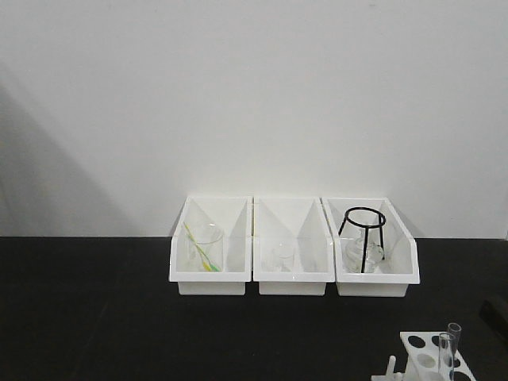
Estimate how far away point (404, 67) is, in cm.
80.5
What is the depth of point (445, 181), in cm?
90.7
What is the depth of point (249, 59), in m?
0.79
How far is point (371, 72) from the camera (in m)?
0.81
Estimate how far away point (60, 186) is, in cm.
92.0
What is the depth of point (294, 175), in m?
0.90
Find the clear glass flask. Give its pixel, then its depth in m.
(354, 254), 0.875 m
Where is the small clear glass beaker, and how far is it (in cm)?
(282, 258), 87.5 cm
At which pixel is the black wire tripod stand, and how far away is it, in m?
(362, 207), 0.910 m
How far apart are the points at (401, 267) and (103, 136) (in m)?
0.69
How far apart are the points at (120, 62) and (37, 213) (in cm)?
42.8
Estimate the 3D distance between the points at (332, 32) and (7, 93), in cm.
68.4
